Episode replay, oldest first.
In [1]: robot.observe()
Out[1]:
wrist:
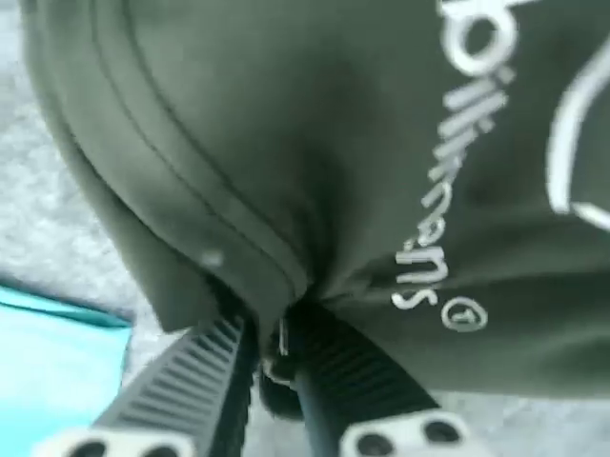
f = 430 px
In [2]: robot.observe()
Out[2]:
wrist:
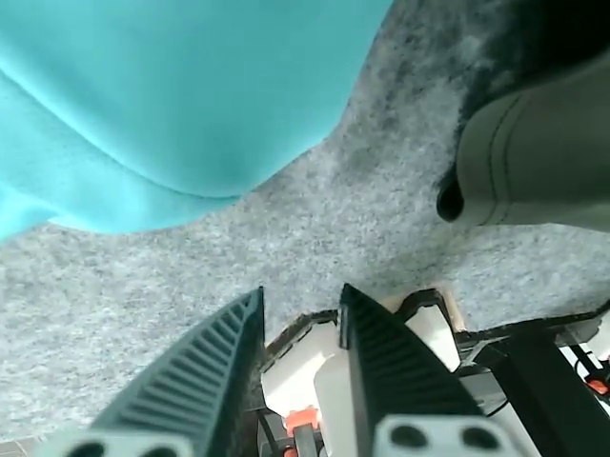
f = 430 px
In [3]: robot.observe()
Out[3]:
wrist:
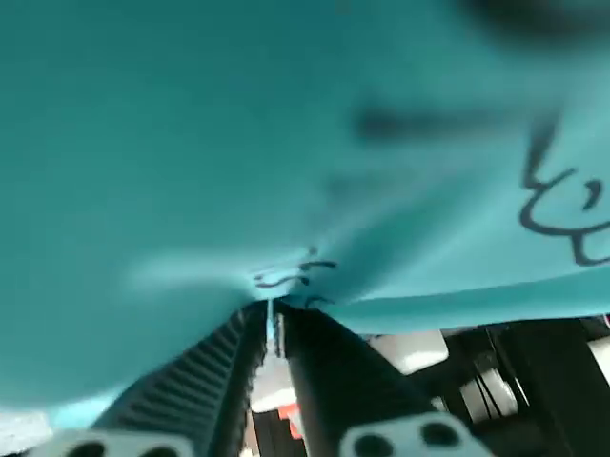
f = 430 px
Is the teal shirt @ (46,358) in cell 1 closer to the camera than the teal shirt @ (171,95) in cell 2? no
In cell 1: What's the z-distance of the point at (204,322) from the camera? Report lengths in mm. 109 millimeters
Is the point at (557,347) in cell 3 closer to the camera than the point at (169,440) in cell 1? no
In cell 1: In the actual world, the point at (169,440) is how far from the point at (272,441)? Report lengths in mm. 139 millimeters
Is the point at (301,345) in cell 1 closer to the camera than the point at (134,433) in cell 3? no
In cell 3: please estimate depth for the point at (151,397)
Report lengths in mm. 85 millimeters
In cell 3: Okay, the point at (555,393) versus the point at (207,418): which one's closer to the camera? the point at (207,418)
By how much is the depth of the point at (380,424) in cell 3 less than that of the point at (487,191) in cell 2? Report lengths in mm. 63 millimeters
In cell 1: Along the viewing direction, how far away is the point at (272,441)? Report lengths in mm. 196 millimeters
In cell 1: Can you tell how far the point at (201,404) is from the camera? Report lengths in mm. 84 millimeters
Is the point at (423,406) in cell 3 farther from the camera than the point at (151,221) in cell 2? no
